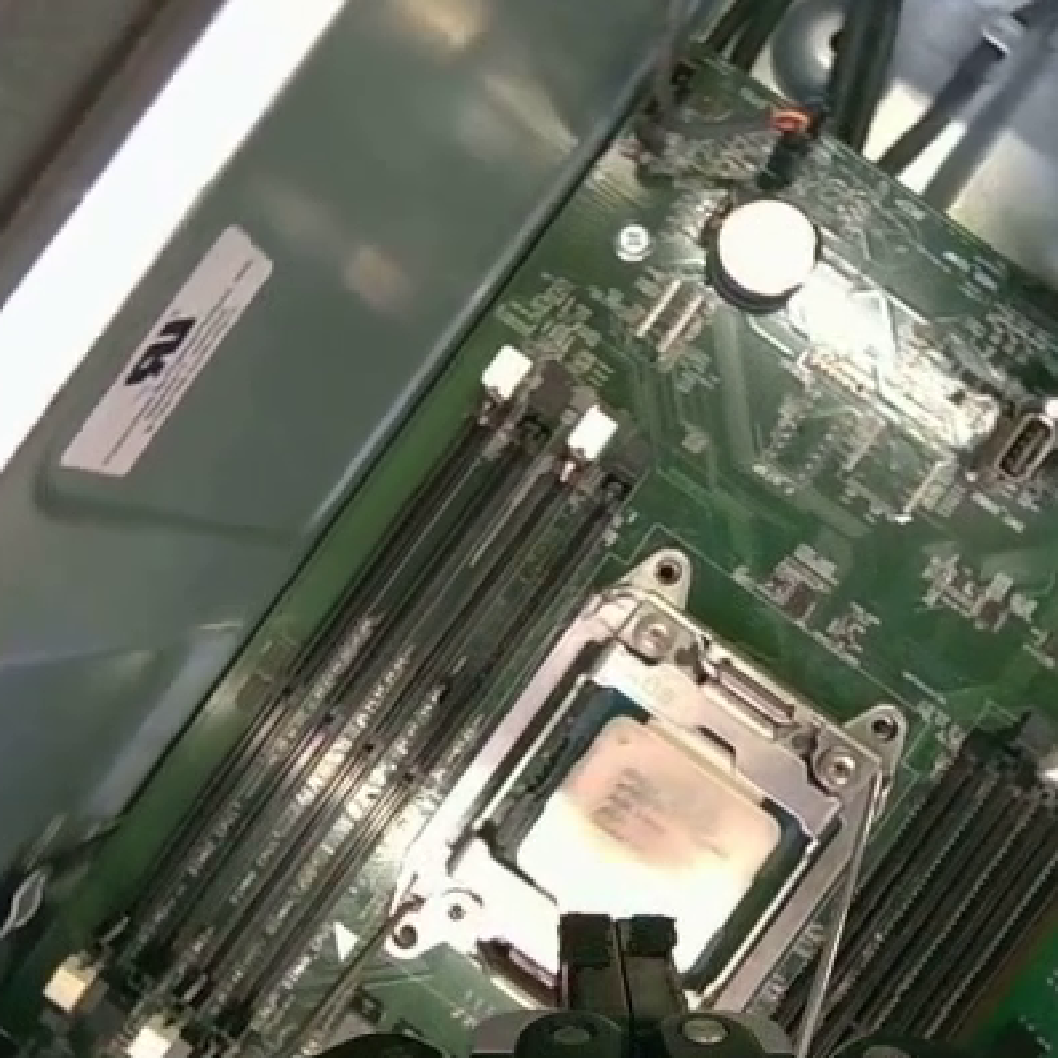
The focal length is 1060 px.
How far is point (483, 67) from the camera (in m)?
0.138
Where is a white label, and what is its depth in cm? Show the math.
Pixel: (233, 270)
Edge pixels: (89, 470), (252, 243)
Size in pixels = sqrt((252 - 89)**2 + (470 - 243)**2) = 279 px
True size ~ 3.0 cm
Depth = focal length * true size / size in pixels = 1060 * 3.0 / 279 = 11.4 cm
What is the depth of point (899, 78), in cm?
24.0
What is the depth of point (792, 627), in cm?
22.2
